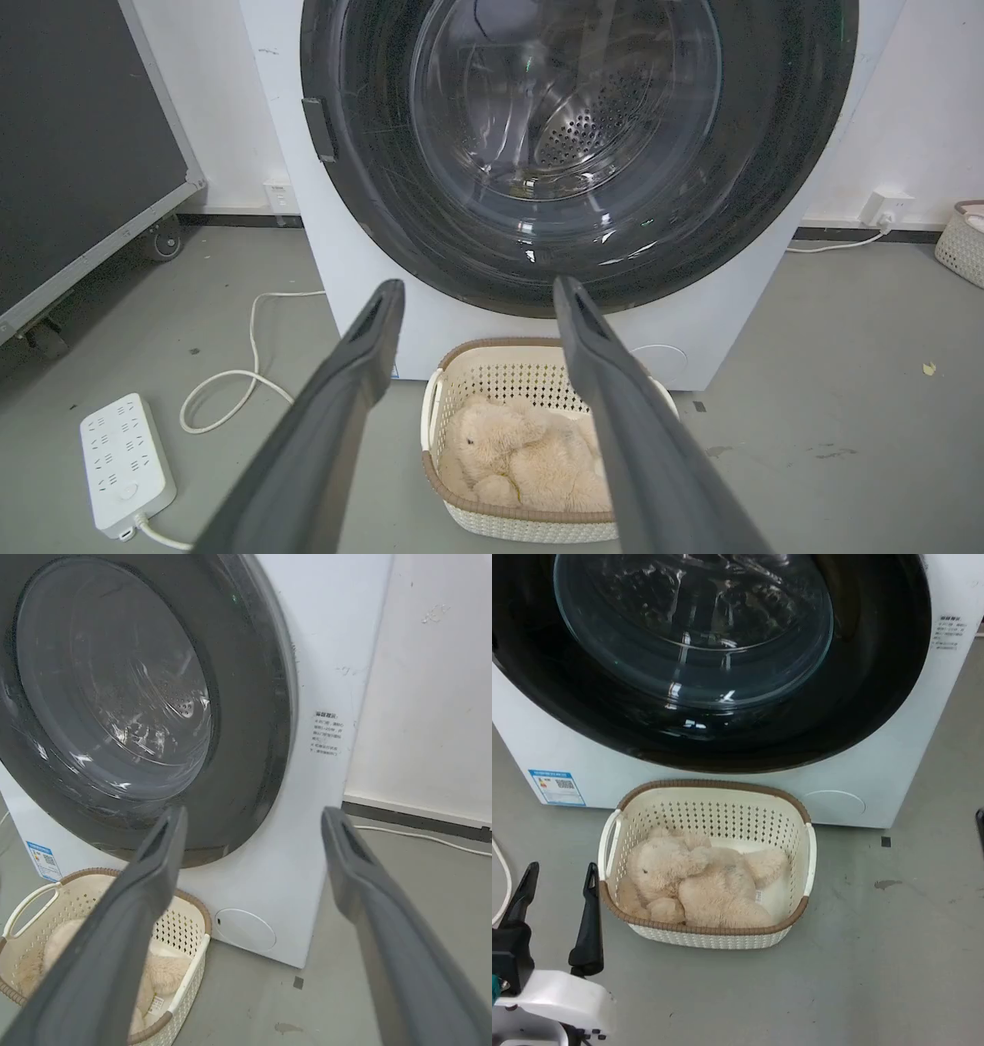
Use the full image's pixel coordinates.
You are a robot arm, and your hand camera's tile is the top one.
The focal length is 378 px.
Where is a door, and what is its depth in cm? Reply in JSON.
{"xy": [369, 193], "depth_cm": 40.8}
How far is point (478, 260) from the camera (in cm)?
45.3
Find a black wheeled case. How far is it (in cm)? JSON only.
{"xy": [77, 155], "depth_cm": 71.9}
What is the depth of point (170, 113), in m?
0.930
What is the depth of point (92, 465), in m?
0.544
